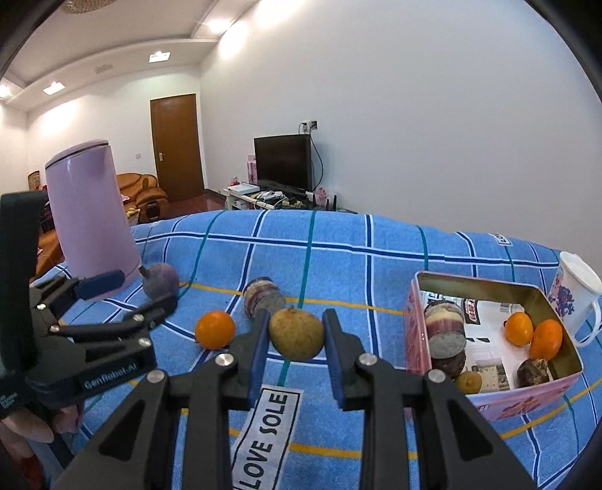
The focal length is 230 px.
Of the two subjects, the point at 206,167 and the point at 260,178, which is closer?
the point at 260,178

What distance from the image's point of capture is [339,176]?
1.59 m

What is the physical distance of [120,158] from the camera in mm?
2919

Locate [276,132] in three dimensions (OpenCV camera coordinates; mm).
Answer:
(-171, -1204, 1987)

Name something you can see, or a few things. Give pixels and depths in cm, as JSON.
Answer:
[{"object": "pink tin", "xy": [418, 328], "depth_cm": 16.4}, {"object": "yellow-green citrus", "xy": [297, 334], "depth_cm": 10.0}, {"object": "blue plaid bedspread", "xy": [339, 249], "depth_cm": 29.1}]

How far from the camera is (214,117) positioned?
9.935ft

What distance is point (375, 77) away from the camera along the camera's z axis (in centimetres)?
103.8

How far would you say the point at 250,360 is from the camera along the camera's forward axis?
0.254ft

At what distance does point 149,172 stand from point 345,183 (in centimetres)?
367.0

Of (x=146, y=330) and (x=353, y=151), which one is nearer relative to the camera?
(x=146, y=330)

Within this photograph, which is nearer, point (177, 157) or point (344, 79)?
point (344, 79)

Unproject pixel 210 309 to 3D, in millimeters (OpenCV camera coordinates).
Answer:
(-96, 58, 248)

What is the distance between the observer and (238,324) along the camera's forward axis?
0.23 m

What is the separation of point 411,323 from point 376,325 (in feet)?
0.13

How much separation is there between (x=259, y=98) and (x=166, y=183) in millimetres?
2638

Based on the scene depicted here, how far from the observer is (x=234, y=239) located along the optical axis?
32.0cm

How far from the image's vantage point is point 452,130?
0.84 meters

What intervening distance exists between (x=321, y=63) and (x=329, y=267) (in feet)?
5.86
